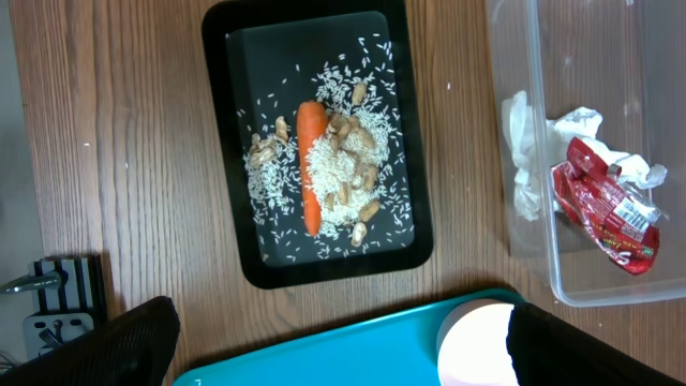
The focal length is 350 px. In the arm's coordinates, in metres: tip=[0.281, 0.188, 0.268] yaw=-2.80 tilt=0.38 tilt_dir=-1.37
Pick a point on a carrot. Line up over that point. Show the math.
Carrot: at (313, 122)
Going straight down, the gripper lands at: (328, 207)
Gap right in the image ≈ -0.015 m
Gap up in the image ≈ 0.081 m
Image right, in the arm's axes = (cos(yaw), sin(yaw)) = (cos(-2.80), sin(-2.80)) = (-0.942, -0.335)
Image up, in the arm's axes = (-sin(yaw), cos(yaw)) = (0.335, -0.942)
Move = gap right * image right + gap up * image up = -0.015 * (-0.942, -0.335) + 0.081 * (0.335, -0.942) = (0.041, -0.071) m
Goal = tip + move = (0.281, 0.188) + (0.041, -0.071) = (0.322, 0.117) m
Length of the move = sqrt(0.041^2 + (-0.071)^2) = 0.082 m
Lined up to begin with (within 0.02 m)? 0.082 >= 0.02, so no
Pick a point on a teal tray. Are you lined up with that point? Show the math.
Teal tray: at (377, 352)
Going straight down, the gripper lands at: (328, 207)
Gap right in the image ≈ 0.056 m
Gap up in the image ≈ -0.162 m
Image right, in the arm's axes = (cos(yaw), sin(yaw)) = (cos(-2.80), sin(-2.80)) = (-0.942, -0.335)
Image up, in the arm's axes = (-sin(yaw), cos(yaw)) = (0.335, -0.942)
Move = gap right * image right + gap up * image up = 0.056 * (-0.942, -0.335) + (-0.162) * (0.335, -0.942) = (-0.107, 0.134) m
Goal = tip + move = (0.281, 0.188) + (-0.107, 0.134) = (0.174, 0.322) m
Length of the move = sqrt((-0.107)^2 + 0.134^2) = 0.171 m
Lined up (within 0.02 m)? 0.171 >= 0.02, so no
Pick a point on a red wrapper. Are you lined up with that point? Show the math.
Red wrapper: at (596, 203)
Going straight down, the gripper lands at: (328, 207)
Gap right in the image ≈ 0.233 m
Gap up in the image ≈ 0.012 m
Image right, in the arm's axes = (cos(yaw), sin(yaw)) = (cos(-2.80), sin(-2.80)) = (-0.942, -0.335)
Image up, in the arm's axes = (-sin(yaw), cos(yaw)) = (0.335, -0.942)
Move = gap right * image right + gap up * image up = 0.233 * (-0.942, -0.335) + 0.012 * (0.335, -0.942) = (-0.215, -0.089) m
Goal = tip + move = (0.281, 0.188) + (-0.215, -0.089) = (0.066, 0.099) m
Length of the move = sqrt((-0.215)^2 + (-0.089)^2) = 0.233 m
Lined up (within 0.02 m)? 0.233 >= 0.02, so no
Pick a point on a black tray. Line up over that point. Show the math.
Black tray: at (232, 16)
Going straight down, the gripper lands at: (328, 207)
Gap right in the image ≈ -0.098 m
Gap up in the image ≈ 0.188 m
Image right, in the arm's axes = (cos(yaw), sin(yaw)) = (cos(-2.80), sin(-2.80)) = (-0.942, -0.335)
Image up, in the arm's axes = (-sin(yaw), cos(yaw)) = (0.335, -0.942)
Move = gap right * image right + gap up * image up = -0.098 * (-0.942, -0.335) + 0.188 * (0.335, -0.942) = (0.155, -0.144) m
Goal = tip + move = (0.281, 0.188) + (0.155, -0.144) = (0.436, 0.044) m
Length of the move = sqrt(0.155^2 + (-0.144)^2) = 0.212 m
Lined up to begin with (within 0.02 m)? 0.212 >= 0.02, so no
